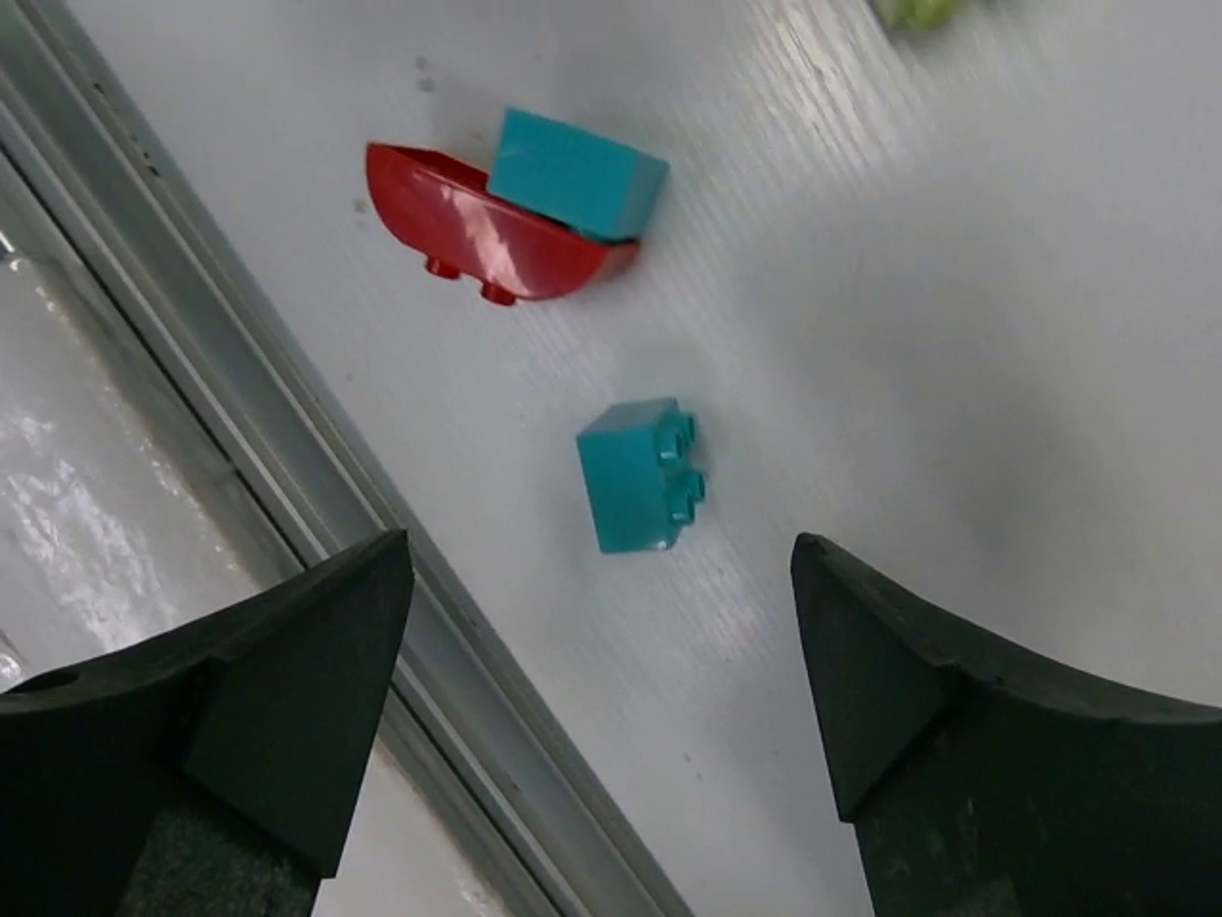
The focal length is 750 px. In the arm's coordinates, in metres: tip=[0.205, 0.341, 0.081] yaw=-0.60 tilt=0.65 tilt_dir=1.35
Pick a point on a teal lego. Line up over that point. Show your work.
Teal lego: at (642, 482)
Spot straight below the gripper: (643, 494)
Gap right in the picture: about -0.001 m
Gap up in the picture: about 0.003 m
Picture right, in the arm's axes = (cos(yaw), sin(yaw)) = (cos(-0.60), sin(-0.60)) = (0.825, -0.565)
Picture up, in the arm's axes = (-sin(yaw), cos(yaw)) = (0.565, 0.825)
Move = gap right * picture right + gap up * picture up = -0.001 * (0.825, -0.565) + 0.003 * (0.565, 0.825) = (0.001, 0.003) m
New position = tip + move = (0.205, 0.341) + (0.001, 0.003) = (0.206, 0.344) m
Distance to move = sqrt(0.001^2 + 0.003^2) = 0.003 m
Lined up before the move (within 0.02 m)? 0.003 < 0.02, so yes
